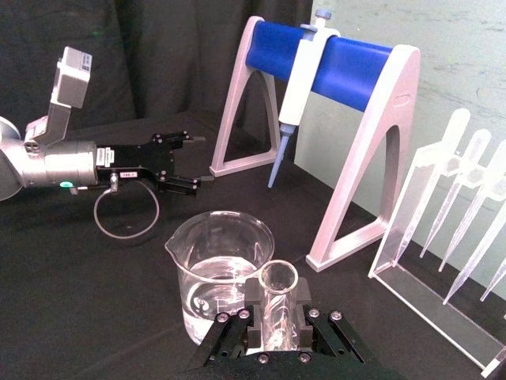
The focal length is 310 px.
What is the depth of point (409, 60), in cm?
30.5
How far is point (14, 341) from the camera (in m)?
0.318
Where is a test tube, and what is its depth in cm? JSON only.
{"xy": [278, 309], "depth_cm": 14.1}
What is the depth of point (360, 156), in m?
0.345
